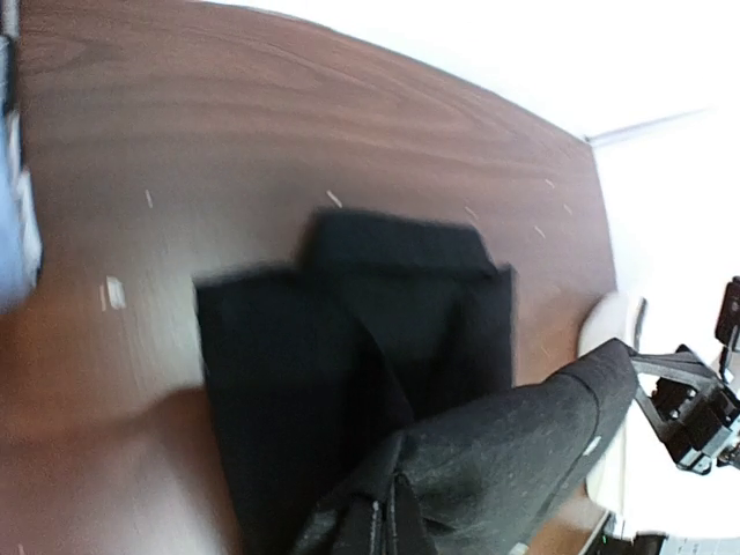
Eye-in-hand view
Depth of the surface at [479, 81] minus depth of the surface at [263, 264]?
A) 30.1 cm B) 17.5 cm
B
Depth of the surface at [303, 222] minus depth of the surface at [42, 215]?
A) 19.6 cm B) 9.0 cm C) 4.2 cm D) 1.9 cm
B
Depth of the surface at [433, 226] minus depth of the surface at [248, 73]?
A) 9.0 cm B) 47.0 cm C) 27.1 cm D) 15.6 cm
A
